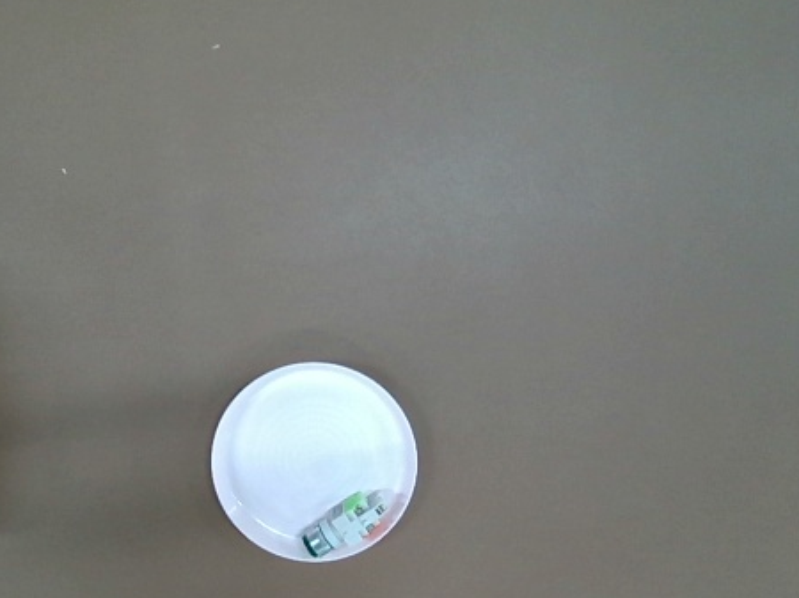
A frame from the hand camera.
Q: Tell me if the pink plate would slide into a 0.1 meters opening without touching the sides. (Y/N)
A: N.
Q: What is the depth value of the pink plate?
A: 0.625 meters.
